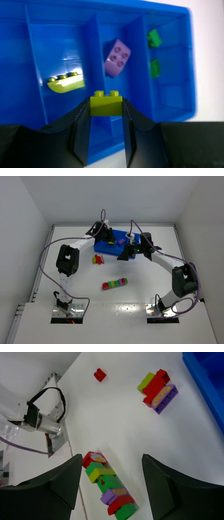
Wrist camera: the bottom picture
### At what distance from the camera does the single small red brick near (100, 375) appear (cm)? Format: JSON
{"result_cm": 44.7}

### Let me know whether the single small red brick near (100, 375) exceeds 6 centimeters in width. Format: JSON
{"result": false}

